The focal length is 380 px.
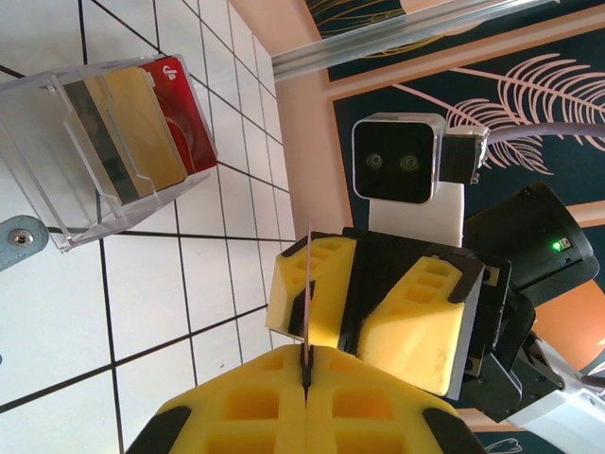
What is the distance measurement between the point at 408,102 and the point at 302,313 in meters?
0.736

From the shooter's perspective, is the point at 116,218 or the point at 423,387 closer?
the point at 423,387

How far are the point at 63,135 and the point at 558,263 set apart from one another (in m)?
0.337

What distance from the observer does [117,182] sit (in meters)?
0.268

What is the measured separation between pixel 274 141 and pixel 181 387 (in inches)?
19.70

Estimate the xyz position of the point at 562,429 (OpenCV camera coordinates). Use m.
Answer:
(0.198, 0.151, 0.279)

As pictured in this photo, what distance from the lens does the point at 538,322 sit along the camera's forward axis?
1.981 ft

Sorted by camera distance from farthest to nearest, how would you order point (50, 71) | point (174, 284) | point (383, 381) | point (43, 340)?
point (174, 284) > point (50, 71) > point (43, 340) > point (383, 381)

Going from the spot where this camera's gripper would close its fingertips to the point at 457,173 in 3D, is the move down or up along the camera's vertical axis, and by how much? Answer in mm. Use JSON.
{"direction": "up", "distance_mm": 61}

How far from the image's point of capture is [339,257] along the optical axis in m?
0.168

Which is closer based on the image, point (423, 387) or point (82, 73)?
point (423, 387)

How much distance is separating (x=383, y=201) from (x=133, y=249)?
21.9cm

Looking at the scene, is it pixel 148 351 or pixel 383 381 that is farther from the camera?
pixel 148 351

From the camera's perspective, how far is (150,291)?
32.6 cm

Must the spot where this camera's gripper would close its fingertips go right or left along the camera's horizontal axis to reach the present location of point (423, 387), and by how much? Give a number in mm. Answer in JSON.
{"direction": "right", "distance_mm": 41}

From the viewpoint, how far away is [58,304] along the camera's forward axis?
0.241m

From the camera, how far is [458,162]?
17.9 centimetres

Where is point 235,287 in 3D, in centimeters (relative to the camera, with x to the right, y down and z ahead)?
(-8.3, 7.4, 47.7)

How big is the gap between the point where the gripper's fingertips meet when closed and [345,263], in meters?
0.086

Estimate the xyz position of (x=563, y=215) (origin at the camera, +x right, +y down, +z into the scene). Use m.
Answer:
(0.154, -0.008, 0.217)

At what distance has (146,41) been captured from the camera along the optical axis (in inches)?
14.91

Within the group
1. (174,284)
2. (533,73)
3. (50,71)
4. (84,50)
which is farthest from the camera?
(533,73)

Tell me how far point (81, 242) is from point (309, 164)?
60.9 centimetres

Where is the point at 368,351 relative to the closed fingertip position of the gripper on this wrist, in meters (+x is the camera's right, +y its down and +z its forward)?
(0.021, 0.006, 0.028)

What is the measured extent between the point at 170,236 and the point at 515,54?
0.733m

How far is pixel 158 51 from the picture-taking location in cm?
39.6

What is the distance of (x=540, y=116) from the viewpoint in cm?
69.9
